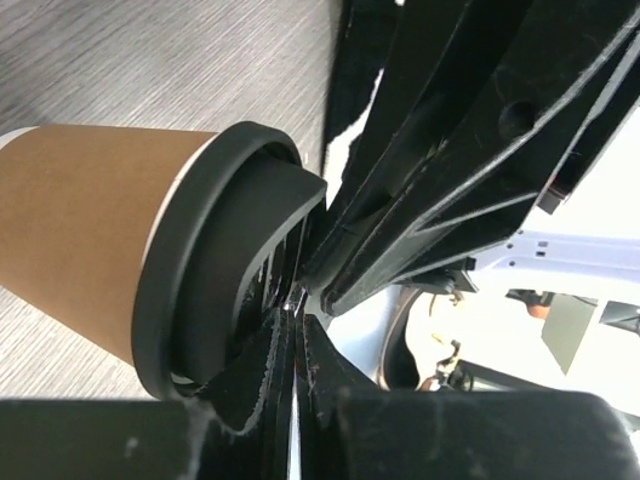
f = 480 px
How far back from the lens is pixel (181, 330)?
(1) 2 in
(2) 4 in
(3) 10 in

(2)

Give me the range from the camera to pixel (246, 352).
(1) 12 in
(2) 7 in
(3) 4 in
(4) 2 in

(3)

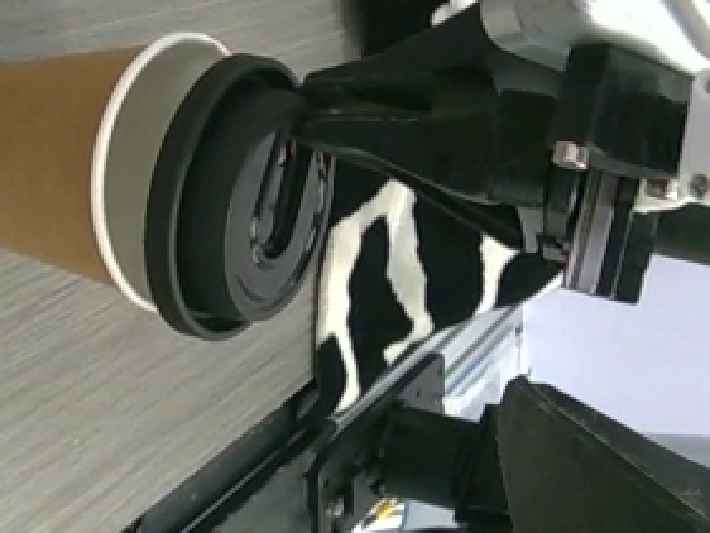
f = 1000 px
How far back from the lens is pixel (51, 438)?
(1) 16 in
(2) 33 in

(1)

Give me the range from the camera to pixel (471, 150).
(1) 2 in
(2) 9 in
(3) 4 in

(2)

